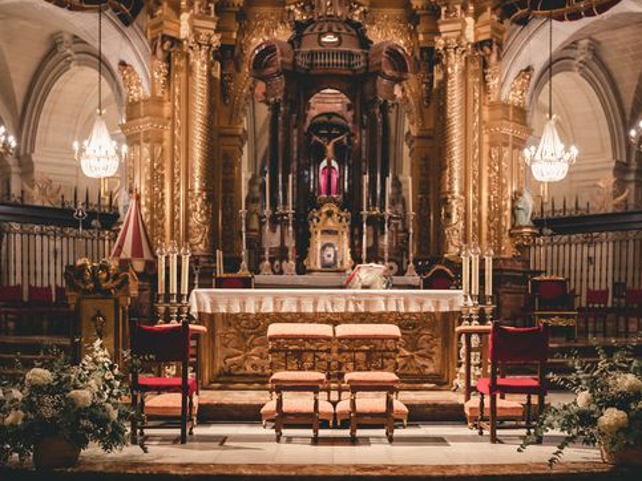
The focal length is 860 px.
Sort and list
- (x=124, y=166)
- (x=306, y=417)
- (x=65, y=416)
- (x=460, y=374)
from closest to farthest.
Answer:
(x=65, y=416), (x=306, y=417), (x=460, y=374), (x=124, y=166)

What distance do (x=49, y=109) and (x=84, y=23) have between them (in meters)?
4.28

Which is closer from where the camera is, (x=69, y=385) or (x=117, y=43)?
(x=69, y=385)

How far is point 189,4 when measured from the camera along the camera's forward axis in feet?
39.9

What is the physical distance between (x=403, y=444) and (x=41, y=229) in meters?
9.66

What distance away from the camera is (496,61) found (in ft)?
40.3

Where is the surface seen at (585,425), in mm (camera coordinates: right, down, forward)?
(1635, 1146, 5325)

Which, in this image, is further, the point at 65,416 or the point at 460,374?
the point at 460,374

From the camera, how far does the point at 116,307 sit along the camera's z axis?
268 inches

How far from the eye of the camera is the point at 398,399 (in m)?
7.02

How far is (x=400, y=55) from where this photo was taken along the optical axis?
11.3 metres

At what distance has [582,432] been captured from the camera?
5334 millimetres

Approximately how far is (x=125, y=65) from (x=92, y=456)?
821cm

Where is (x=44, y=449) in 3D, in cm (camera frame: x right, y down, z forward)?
(-165, 125, 523)

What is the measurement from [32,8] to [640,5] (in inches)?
338

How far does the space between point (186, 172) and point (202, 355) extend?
5.13 metres

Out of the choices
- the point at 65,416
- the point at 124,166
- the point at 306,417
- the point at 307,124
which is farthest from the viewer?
the point at 124,166

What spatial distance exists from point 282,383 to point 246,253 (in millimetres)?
6198

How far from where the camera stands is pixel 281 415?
20.0 ft

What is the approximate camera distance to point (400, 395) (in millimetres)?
7288

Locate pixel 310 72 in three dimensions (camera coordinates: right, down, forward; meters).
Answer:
(-0.14, -2.21, 11.29)

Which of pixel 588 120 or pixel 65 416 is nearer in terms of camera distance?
pixel 65 416

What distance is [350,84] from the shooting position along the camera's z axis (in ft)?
37.5
